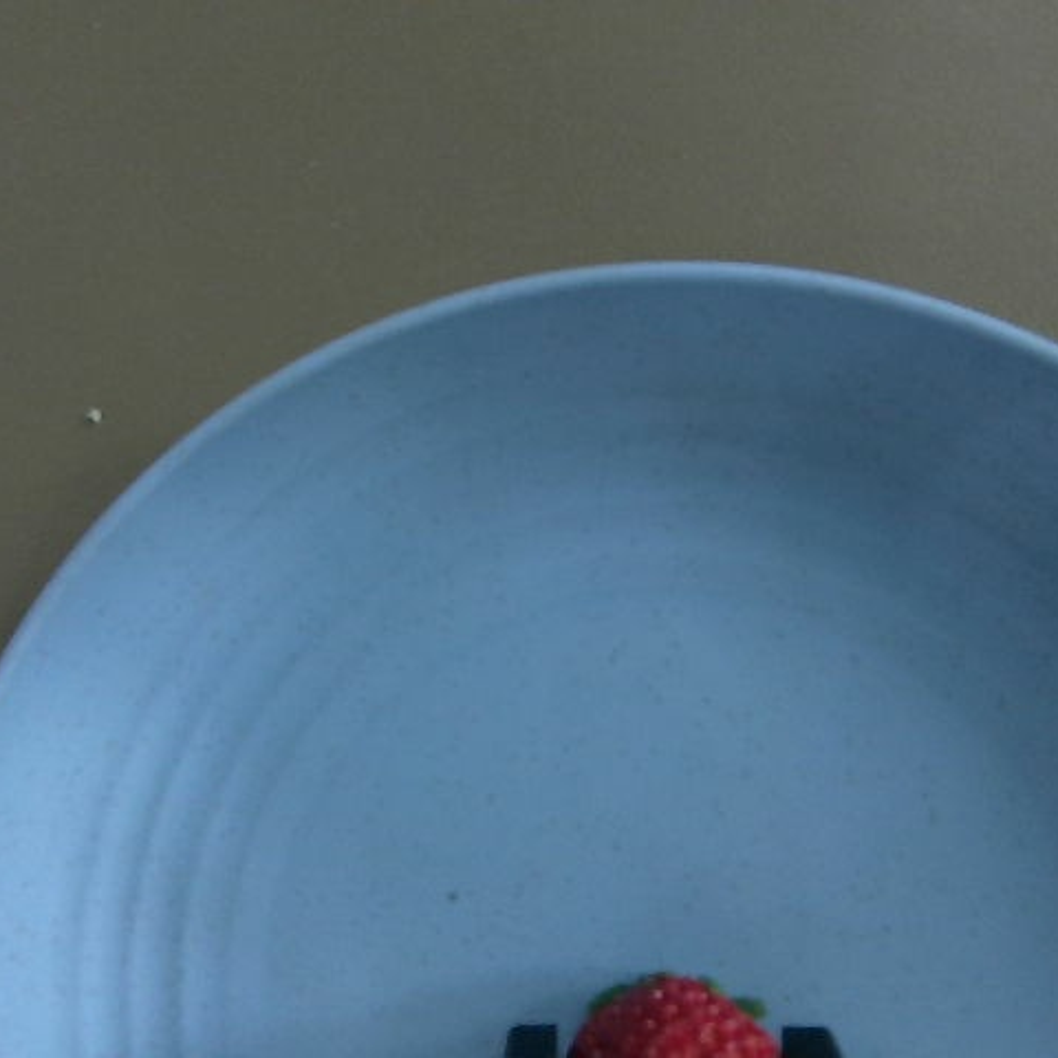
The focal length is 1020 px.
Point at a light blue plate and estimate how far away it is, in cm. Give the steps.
Location: (781, 633)
Opposite edges: (594, 270), (594, 988)
Apparent span = 988 - 270 = 718 px
Real span: about 11.0 cm
Depth = focal length * real span / apparent span = 1020 * 11.0 / 718 = 15.6 cm
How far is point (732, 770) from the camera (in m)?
0.160
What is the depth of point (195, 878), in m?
0.165
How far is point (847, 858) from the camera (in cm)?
15.6
